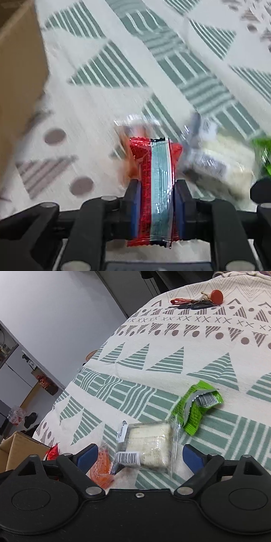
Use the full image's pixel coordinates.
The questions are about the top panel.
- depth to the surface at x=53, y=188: 19.4 centimetres
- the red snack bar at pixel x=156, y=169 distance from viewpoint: 14.0 centimetres
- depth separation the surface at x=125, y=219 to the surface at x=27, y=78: 7.4 centimetres
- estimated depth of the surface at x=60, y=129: 21.9 centimetres
